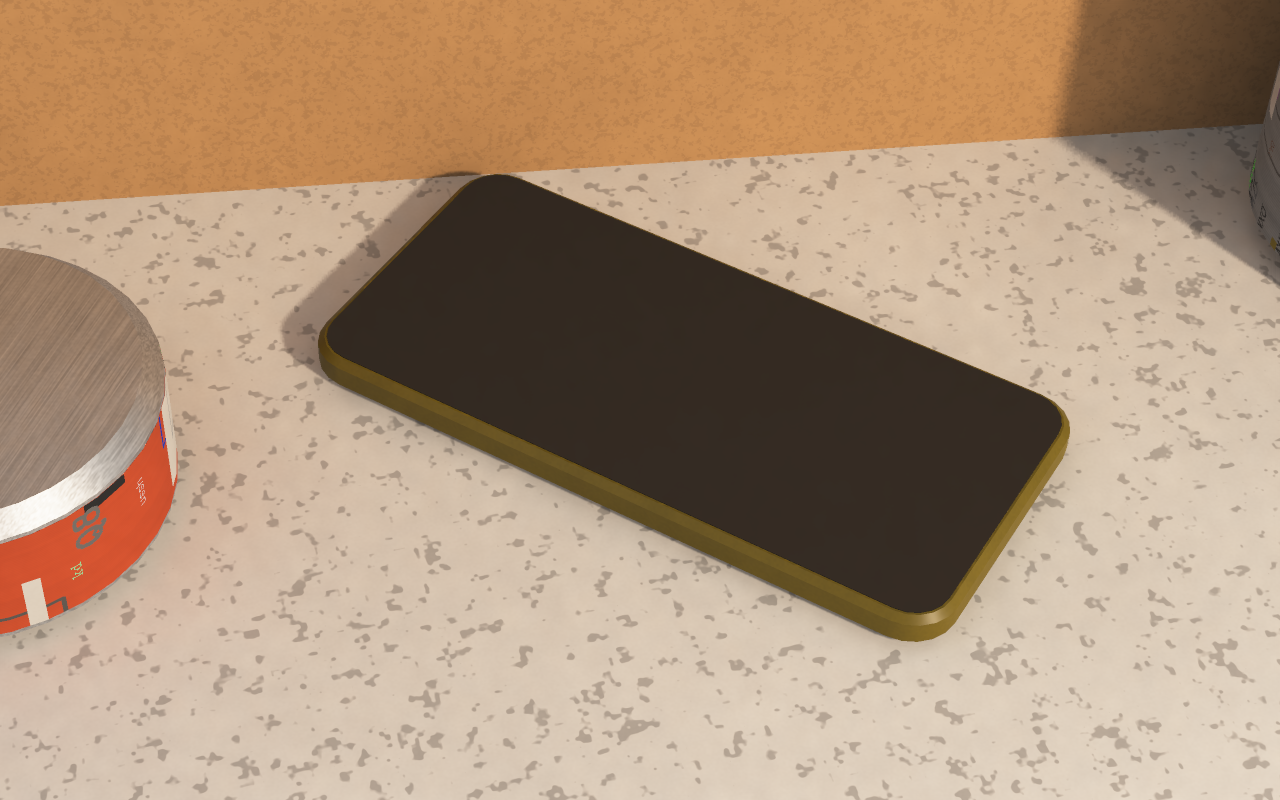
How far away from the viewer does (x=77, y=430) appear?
49.3 cm

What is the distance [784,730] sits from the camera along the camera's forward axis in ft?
1.61

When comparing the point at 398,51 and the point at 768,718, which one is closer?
the point at 768,718

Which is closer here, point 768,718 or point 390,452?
point 768,718

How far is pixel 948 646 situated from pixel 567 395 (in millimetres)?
98

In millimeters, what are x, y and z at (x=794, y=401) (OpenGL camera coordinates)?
(33, 0, -542)

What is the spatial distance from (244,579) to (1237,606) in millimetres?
201

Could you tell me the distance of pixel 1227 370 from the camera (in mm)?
564

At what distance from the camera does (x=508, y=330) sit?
0.55m

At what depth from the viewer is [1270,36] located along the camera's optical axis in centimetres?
60.6

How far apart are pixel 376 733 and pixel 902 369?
142 millimetres

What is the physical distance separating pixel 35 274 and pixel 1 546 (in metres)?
0.07

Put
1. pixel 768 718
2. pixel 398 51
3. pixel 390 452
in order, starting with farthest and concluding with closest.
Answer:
pixel 398 51 → pixel 390 452 → pixel 768 718

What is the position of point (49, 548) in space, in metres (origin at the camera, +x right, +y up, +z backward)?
(-0.113, -0.028, -0.486)

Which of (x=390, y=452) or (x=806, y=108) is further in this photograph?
(x=806, y=108)

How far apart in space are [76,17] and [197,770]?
17.5cm

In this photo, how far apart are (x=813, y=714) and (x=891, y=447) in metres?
0.07

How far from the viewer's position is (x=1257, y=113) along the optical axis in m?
0.62

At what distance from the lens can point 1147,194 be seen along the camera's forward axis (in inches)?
23.84

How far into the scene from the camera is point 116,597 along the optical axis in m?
0.51

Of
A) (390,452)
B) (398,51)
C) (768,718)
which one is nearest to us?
(768,718)

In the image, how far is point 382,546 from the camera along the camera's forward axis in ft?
1.71

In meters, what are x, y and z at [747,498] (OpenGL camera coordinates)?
(0.022, -0.020, -0.522)
